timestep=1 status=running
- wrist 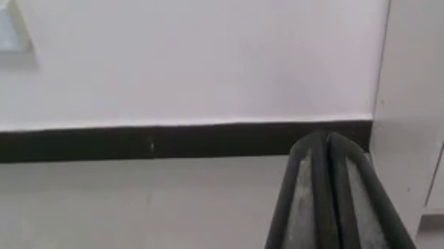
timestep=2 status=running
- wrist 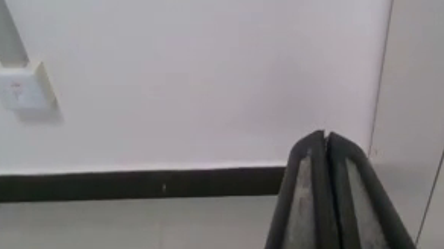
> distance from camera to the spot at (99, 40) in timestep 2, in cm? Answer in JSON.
{"value_cm": 65.1}
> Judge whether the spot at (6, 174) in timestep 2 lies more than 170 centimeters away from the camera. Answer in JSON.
{"value": false}
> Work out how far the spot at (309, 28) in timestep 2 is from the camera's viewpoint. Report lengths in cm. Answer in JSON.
{"value_cm": 62.5}
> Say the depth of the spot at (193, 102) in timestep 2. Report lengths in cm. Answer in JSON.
{"value_cm": 70.0}
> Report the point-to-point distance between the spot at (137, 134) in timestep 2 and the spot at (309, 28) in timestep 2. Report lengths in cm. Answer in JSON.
{"value_cm": 29.0}
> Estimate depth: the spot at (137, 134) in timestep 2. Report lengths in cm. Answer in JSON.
{"value_cm": 73.5}
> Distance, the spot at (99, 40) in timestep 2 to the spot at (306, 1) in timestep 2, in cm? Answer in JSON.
{"value_cm": 26.2}
